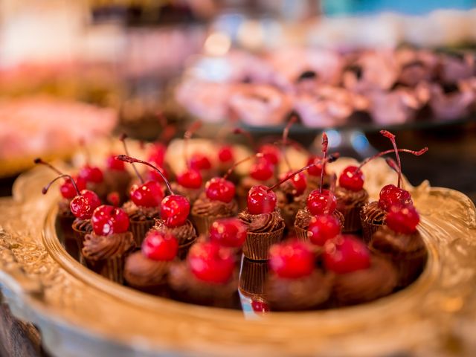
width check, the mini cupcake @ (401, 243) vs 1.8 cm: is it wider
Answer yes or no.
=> yes
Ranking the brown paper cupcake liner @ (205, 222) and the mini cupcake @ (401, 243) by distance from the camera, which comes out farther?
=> brown paper cupcake liner
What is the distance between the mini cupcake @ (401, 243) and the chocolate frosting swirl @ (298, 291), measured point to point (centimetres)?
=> 7.8
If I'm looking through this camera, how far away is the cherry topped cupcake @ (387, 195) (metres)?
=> 0.485
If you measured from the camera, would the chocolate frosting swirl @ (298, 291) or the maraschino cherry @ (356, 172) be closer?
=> chocolate frosting swirl
